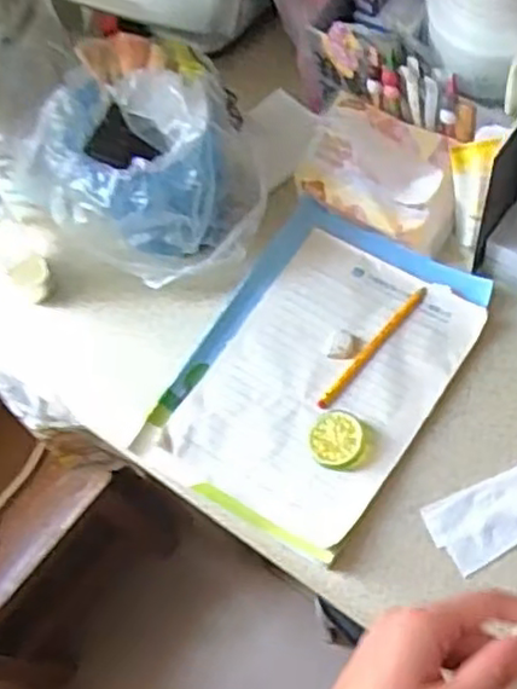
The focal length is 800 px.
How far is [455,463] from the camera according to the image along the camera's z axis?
2.117ft

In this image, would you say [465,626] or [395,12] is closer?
[465,626]

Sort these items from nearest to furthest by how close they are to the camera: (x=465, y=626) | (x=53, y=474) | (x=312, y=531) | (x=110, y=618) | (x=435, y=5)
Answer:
(x=465, y=626) → (x=312, y=531) → (x=435, y=5) → (x=53, y=474) → (x=110, y=618)

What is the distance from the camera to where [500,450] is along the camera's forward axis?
64.5 cm

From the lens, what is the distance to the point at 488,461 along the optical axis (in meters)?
0.642

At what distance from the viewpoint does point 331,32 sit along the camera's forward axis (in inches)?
27.18

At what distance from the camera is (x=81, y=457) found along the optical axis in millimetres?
965

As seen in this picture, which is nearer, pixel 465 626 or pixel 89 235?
pixel 465 626

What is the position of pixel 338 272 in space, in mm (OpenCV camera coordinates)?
(73, -64, 728)

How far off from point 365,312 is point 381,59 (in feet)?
0.690

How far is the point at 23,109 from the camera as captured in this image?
2.523 feet

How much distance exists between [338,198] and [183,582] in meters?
0.852

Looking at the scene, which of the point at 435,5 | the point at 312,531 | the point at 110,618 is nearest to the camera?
the point at 312,531

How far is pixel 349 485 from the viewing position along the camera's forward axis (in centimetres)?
63.9

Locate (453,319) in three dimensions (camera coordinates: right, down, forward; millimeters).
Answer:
(170, -21, 689)

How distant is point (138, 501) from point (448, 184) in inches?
32.50

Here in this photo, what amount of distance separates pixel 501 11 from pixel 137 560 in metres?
1.006

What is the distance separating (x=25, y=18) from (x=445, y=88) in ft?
1.142

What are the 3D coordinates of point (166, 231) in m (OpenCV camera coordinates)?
(-0.079, -0.096, 0.711)

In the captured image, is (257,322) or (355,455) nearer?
(355,455)

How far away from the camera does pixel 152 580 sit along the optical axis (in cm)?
134.2

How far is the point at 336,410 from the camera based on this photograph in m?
0.672

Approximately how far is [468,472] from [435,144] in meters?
0.281
